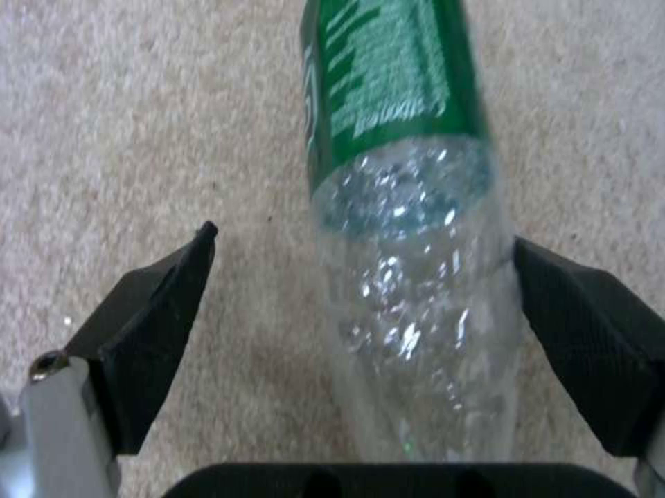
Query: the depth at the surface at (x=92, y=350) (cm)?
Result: Looks like 6.9 centimetres.
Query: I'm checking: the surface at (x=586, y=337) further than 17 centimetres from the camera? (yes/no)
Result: No.
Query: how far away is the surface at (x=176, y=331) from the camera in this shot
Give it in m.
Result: About 0.095 metres from the camera.
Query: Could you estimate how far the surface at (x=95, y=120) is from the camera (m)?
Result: I'd estimate 0.150 metres.
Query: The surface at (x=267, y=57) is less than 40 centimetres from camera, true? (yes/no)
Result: Yes.
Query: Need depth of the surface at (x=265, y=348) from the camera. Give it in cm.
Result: Roughly 13.6 centimetres.
